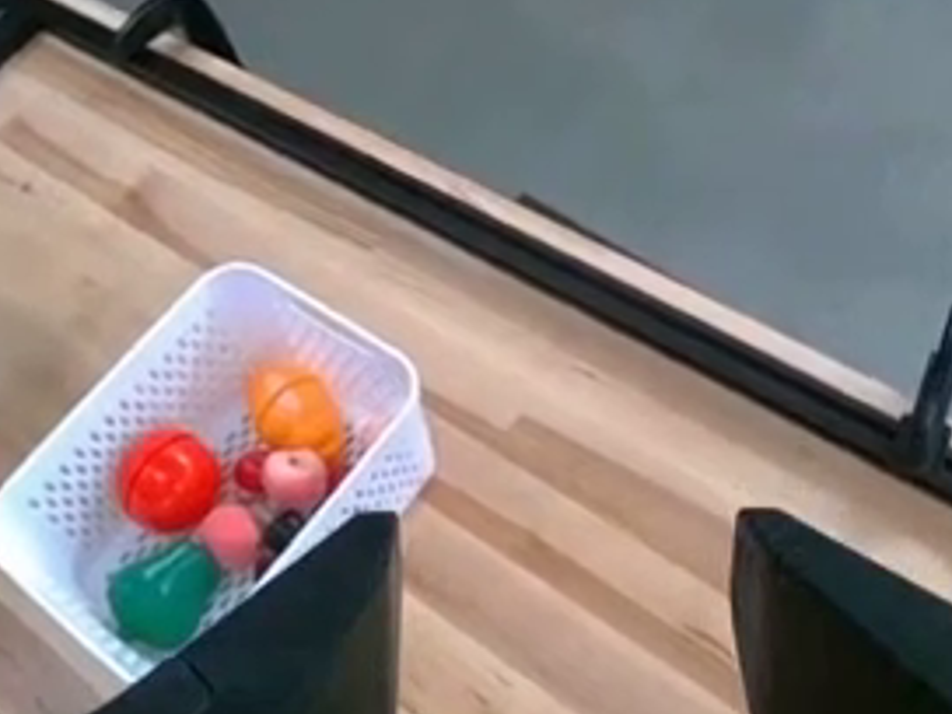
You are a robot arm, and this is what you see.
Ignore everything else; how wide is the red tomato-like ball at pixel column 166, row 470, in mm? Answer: Best guess: 51 mm.
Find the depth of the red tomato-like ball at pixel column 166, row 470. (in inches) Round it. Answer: It's about 23 in away.
